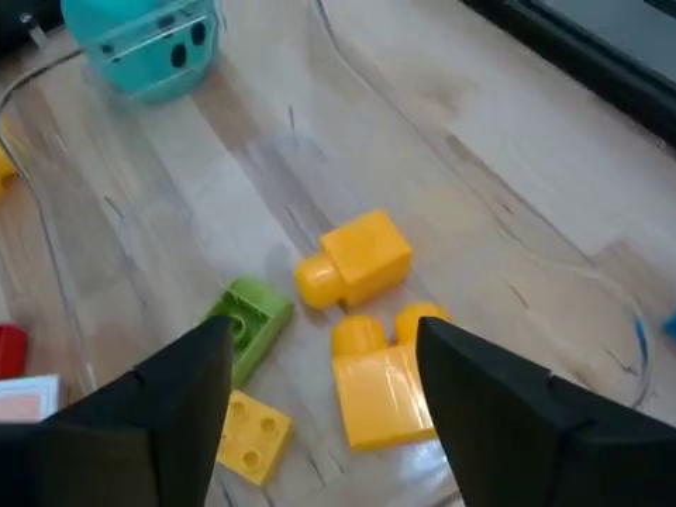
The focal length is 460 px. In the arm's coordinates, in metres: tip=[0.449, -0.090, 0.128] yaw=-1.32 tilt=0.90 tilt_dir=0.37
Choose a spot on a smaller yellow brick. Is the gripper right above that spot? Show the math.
Smaller yellow brick: at (257, 431)
Going straight down, the gripper lands at: (343, 417)
Error right in the image ≈ -0.041 m
Error up in the image ≈ -0.003 m
Image right, in the arm's axes = (cos(yaw), sin(yaw)) = (cos(-1.32), sin(-1.32)) = (0.248, -0.969)
Image up, in the arm's axes = (-sin(yaw), cos(yaw)) = (0.969, 0.248)
Move = error right × image right + error up × image up = -0.041 × (0.248, -0.969) + (-0.003) × (0.969, 0.248) = (-0.013, 0.039) m
Goal = tip + move = (0.449, -0.090) + (-0.013, 0.039) = (0.436, -0.051) m
Distance to move = √((-0.013)² + 0.039²) = 0.041 m
Lined up (within 0.02 m)? 0.041 ≥ 0.02, so no
